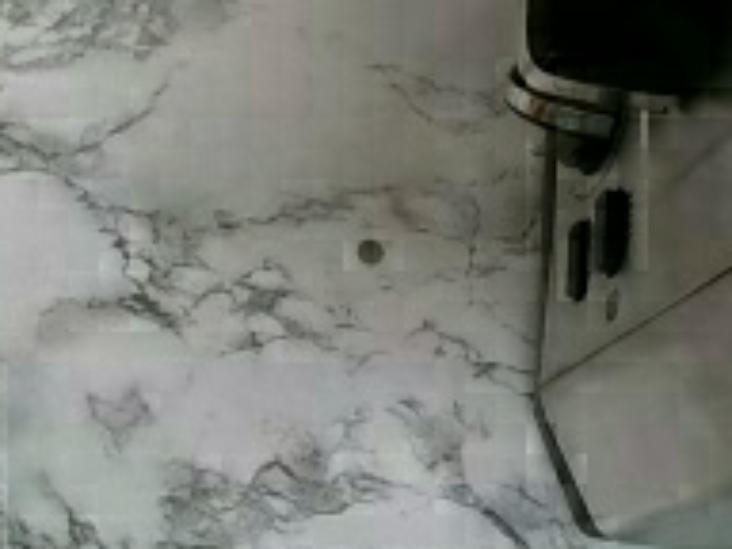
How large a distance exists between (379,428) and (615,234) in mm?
74

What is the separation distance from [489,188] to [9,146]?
4.30 inches

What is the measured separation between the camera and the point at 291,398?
0.25 m

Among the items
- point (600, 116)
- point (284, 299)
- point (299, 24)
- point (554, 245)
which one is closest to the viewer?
point (600, 116)

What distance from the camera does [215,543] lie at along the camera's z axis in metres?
0.24

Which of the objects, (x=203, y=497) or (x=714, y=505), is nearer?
(x=714, y=505)

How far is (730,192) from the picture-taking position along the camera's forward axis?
171mm

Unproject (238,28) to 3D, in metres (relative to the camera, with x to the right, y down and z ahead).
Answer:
(-0.030, -0.059, 0.278)

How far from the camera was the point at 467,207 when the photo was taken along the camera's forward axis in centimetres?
27.6

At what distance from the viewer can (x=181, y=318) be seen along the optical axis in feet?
0.83

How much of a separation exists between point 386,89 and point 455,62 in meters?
0.02

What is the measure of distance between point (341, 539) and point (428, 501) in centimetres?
2.0

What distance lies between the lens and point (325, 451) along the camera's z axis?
252mm

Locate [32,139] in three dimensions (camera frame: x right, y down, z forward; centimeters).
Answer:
(-7.3, -3.0, 25.9)

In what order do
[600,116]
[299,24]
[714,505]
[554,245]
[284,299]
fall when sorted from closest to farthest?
[714,505], [600,116], [554,245], [284,299], [299,24]

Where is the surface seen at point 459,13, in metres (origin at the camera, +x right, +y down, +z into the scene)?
(0.023, -0.066, 0.291)

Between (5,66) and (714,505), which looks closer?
(714,505)

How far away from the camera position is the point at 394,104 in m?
0.28

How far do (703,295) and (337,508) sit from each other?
10.3 cm

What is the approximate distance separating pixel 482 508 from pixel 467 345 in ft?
0.12

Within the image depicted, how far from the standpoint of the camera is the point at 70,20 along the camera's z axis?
0.27 metres

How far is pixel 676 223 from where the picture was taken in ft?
0.61

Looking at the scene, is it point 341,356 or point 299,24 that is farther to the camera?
point 299,24
